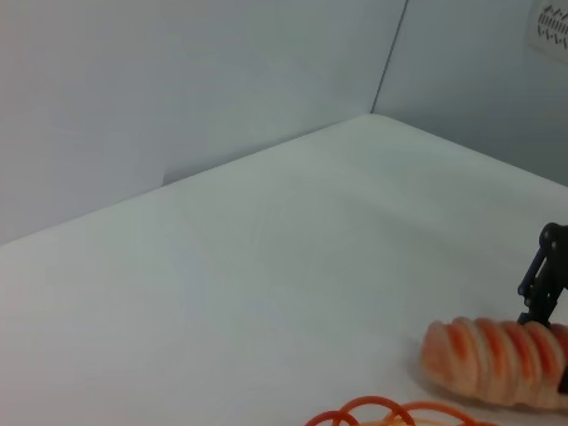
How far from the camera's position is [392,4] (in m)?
0.833

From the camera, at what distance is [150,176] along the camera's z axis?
0.597 m

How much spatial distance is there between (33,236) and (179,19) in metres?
0.182

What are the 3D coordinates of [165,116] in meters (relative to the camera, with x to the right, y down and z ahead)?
(-0.090, -0.074, 0.575)

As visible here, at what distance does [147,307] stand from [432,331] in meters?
0.172

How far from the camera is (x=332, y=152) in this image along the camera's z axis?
0.775 m

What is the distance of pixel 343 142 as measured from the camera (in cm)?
80.8

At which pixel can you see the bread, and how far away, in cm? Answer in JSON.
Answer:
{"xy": [499, 358], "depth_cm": 43.2}

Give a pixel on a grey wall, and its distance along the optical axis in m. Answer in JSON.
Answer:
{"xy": [96, 48], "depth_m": 0.479}

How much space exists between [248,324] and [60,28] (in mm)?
213

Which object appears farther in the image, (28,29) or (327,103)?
(327,103)

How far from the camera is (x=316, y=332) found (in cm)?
49.0

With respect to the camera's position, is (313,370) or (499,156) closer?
(313,370)

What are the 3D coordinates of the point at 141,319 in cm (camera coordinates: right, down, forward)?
(-8.6, 6.4, 45.9)

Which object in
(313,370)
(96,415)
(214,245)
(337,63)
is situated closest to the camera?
(96,415)

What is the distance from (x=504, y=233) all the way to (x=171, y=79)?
32.7 cm

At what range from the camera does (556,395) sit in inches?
17.26

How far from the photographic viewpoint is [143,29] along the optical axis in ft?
1.669

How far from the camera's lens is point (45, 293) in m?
0.460
